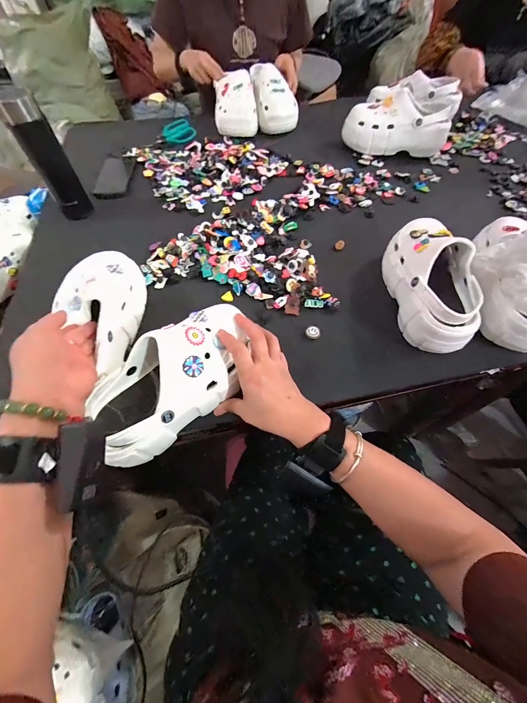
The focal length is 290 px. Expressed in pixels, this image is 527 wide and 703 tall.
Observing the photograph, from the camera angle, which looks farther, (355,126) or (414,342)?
(355,126)

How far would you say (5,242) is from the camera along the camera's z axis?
1.986 ft

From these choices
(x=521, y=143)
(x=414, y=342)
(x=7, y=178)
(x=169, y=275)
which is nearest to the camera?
(x=414, y=342)

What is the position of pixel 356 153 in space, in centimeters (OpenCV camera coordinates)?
(24.7, -52.6, 77.1)

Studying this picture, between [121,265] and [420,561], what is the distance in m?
0.54

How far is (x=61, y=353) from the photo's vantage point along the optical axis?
283 mm

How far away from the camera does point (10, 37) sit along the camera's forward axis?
1.54m

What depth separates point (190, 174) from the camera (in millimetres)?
705

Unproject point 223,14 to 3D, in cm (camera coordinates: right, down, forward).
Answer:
(-11.5, -96.7, 83.2)

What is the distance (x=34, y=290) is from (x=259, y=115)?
72.7 centimetres

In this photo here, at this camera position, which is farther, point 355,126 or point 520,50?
point 520,50

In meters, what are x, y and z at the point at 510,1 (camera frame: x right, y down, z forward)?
(0.784, -1.110, 0.920)

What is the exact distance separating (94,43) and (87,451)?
2680 millimetres

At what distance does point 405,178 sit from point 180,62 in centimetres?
73.4

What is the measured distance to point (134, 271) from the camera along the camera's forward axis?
1.553 feet

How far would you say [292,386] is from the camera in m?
0.38

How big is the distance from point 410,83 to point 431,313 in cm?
73.8

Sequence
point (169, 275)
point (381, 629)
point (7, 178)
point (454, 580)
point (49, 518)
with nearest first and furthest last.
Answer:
point (49, 518) → point (381, 629) → point (454, 580) → point (169, 275) → point (7, 178)

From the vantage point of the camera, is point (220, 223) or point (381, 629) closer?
point (381, 629)

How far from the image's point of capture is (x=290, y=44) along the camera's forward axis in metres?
0.91

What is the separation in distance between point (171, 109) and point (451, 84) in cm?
192.5

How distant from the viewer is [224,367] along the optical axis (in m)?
0.38

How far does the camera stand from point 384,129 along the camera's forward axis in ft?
2.29
